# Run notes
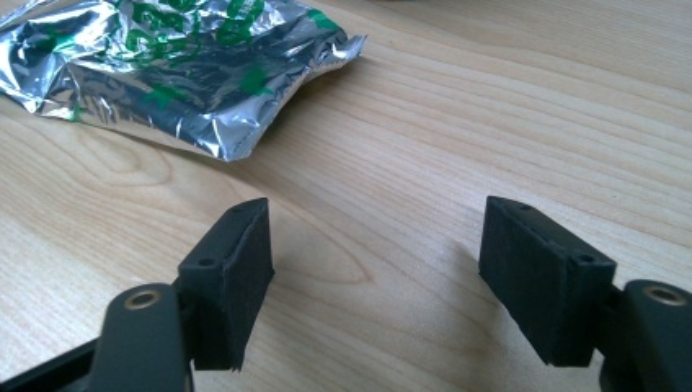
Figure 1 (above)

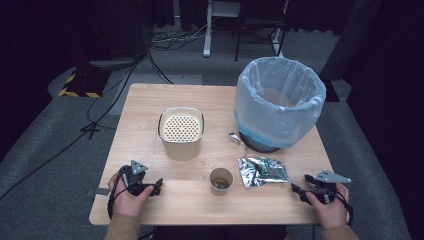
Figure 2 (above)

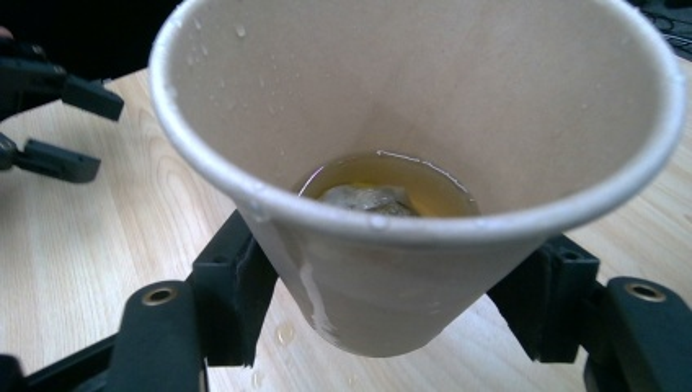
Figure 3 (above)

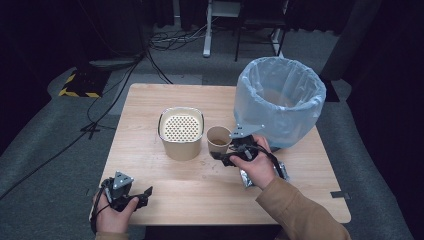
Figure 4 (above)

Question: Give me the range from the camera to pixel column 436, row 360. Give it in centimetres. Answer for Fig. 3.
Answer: 19.8

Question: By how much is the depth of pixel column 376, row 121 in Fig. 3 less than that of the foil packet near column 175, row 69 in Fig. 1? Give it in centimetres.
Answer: 2.9

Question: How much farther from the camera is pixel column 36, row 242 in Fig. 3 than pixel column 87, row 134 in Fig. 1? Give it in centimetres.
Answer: 12.8

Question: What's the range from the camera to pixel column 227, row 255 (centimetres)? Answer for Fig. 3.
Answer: 7.1

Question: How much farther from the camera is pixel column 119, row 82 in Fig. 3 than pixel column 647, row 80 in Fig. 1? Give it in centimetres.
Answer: 22.3

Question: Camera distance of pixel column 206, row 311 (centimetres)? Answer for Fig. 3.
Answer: 7.0

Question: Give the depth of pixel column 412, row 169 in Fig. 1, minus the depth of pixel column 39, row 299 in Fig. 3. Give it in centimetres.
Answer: -10.9

